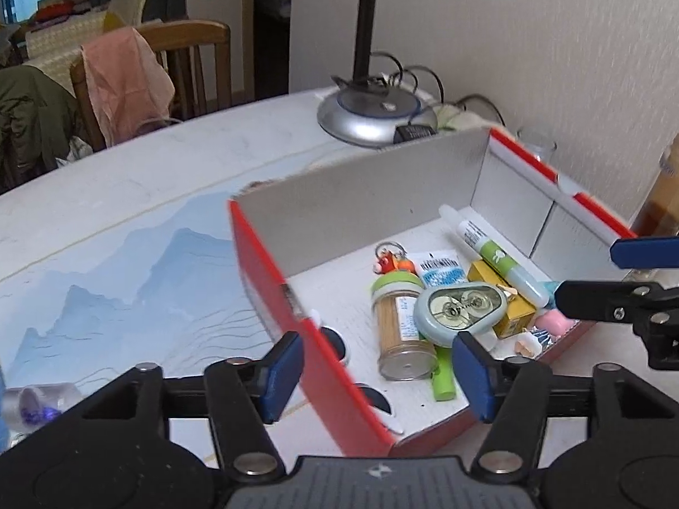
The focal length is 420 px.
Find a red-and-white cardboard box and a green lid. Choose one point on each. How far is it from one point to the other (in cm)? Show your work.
Red-and-white cardboard box: pixel (306, 234), depth: about 36.2 cm
Green lid: pixel (406, 277), depth: about 33.9 cm
Gap across the image: about 9.2 cm
Depth gap = 36.2 - 33.9 = 2.3 cm
Total distance = sqrt(gap across the image^2 + depth gap^2) = sqrt(9.2^2 + 2.3^2) = 9.5 cm
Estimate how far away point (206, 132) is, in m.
0.56
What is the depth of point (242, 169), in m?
0.50
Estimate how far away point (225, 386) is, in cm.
8.9
